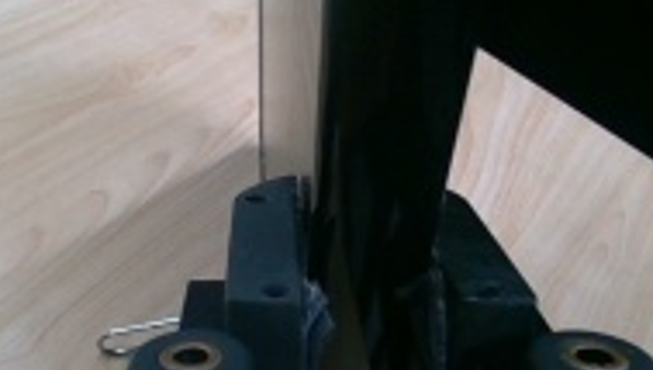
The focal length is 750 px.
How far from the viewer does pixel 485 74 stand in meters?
0.610

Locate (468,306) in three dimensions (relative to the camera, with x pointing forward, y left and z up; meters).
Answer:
(0.080, -0.015, -0.013)

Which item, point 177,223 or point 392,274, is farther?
point 177,223

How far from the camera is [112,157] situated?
15.27 inches

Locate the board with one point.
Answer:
(291,25)

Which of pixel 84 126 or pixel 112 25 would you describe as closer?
pixel 84 126

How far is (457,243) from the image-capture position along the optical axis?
0.304 ft

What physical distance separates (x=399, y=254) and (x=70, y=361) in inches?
9.64

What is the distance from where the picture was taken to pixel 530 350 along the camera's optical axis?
7.8 centimetres

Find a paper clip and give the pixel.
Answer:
(133, 337)

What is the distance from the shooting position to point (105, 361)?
0.981 feet

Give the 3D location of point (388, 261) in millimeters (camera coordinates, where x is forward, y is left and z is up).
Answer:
(85, -7, -9)

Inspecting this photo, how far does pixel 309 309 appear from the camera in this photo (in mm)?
86

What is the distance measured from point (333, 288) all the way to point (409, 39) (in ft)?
0.103

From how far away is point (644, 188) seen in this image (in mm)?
573

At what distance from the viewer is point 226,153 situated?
0.424 meters

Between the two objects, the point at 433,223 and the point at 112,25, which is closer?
the point at 433,223

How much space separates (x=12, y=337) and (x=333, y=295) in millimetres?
243

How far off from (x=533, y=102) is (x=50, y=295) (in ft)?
1.384
